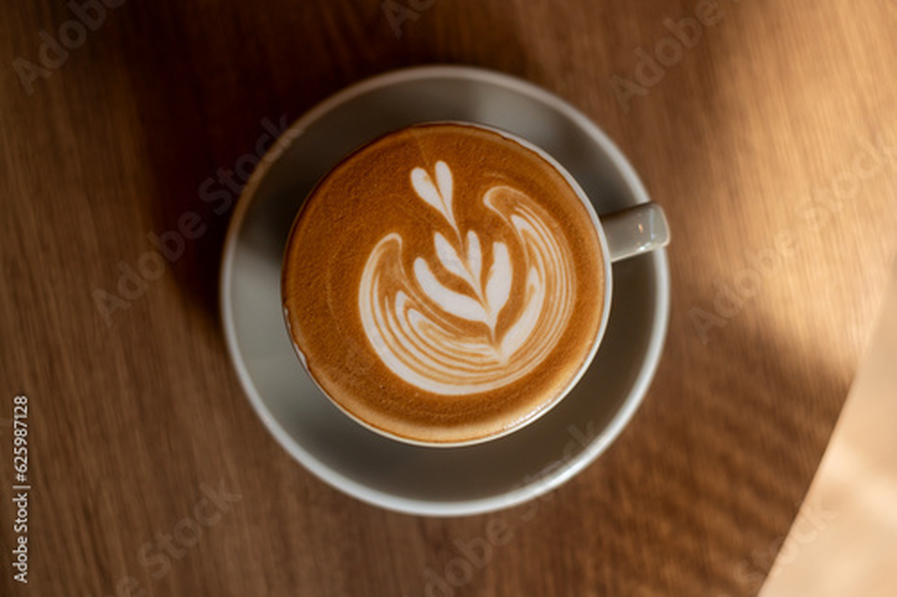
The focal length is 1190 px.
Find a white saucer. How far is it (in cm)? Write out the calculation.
Position in the image: (347, 436)
Edge pixels: (354, 88), (512, 504)
Size in pixels = sqrt((512 - 354)^2 + (504 - 88)^2) = 445 px
Physical size: about 14.8 cm
Depth = focal length * physical size / size in pixels = 1190 * 14.8 / 445 = 39.6 cm
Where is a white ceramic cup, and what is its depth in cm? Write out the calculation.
Position in the image: (614, 250)
Edge pixels: (352, 418), (653, 203)
Size in pixels = sqrt((653 - 352)^2 + (418 - 203)^2) = 370 px
Physical size: about 11.7 cm
Depth = focal length * physical size / size in pixels = 1190 * 11.7 / 370 = 37.6 cm
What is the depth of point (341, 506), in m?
0.406
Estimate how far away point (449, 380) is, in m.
0.372
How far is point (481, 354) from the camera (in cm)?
37.2
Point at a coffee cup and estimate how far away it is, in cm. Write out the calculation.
Position in the image: (451, 284)
Edge pixels: (289, 330), (666, 223)
Size in pixels = sqrt((666 - 289)^2 + (330 - 223)^2) = 392 px
Physical size: about 12.2 cm
Depth = focal length * physical size / size in pixels = 1190 * 12.2 / 392 = 37.0 cm
